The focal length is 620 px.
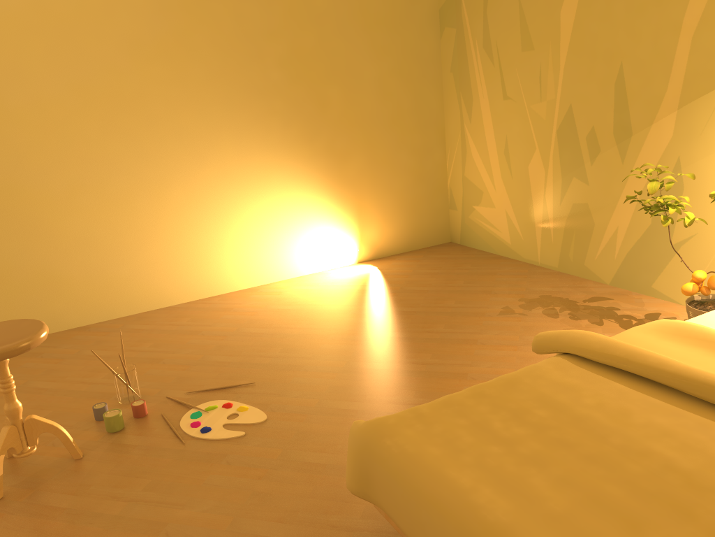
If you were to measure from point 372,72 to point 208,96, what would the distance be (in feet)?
4.03

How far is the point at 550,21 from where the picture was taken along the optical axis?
375 cm

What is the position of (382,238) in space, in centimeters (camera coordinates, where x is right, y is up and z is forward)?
(19, 24, 484)

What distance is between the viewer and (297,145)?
4.36 meters

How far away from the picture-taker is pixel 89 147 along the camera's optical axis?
3738mm

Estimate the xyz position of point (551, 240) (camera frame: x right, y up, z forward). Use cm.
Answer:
(129, 19, 412)

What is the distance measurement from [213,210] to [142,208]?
46cm

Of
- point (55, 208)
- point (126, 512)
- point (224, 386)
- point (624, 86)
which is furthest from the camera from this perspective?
point (55, 208)

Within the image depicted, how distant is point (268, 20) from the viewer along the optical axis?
409 cm

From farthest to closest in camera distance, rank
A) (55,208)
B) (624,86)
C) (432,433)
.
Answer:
1. (55,208)
2. (624,86)
3. (432,433)

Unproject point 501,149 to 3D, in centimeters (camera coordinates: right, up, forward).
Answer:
(102, 84, 437)

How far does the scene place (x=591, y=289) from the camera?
12.2ft

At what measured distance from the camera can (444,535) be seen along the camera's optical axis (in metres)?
1.27

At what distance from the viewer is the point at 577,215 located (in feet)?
12.7

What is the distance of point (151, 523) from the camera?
78.0 inches

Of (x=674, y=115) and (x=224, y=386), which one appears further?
(x=674, y=115)

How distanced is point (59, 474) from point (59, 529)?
13.8 inches

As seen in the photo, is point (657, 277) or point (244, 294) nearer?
point (657, 277)

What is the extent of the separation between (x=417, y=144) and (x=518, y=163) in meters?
0.89

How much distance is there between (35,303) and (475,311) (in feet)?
8.68

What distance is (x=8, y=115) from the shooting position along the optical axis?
3.51 meters

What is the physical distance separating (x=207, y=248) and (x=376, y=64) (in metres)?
1.81

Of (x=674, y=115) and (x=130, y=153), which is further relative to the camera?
(x=130, y=153)
